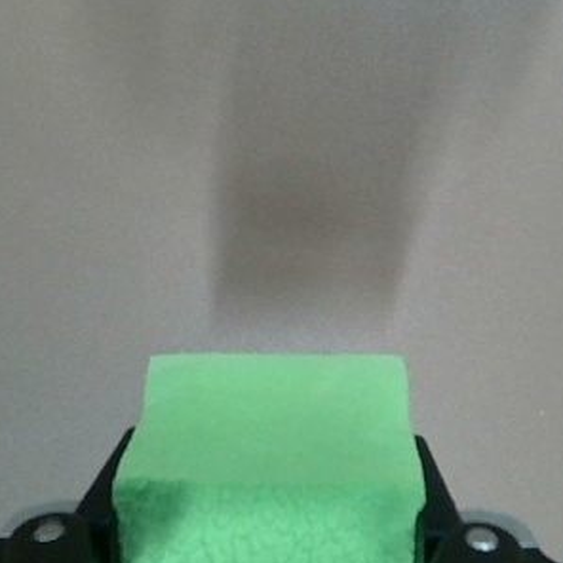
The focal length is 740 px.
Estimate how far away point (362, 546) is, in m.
0.12
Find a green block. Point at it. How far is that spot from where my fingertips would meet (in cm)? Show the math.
Where the fingertips would meet: at (277, 494), depth: about 16.4 cm
Green block: at (269, 482), depth: about 12.6 cm
Forward = object depth - fingertip depth = 12.6 - 16.4 = -3.8 cm
Right of the fingertips: about 0.1 cm
Down from the fingertips: about -1.6 cm
Total distance = sqrt(forward^2 + right^2 + down^2) = sqrt((-3.8)^2 + 0.1^2 + (-1.6)^2) = 4.1 cm
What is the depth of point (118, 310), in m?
0.26
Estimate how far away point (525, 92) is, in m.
0.24
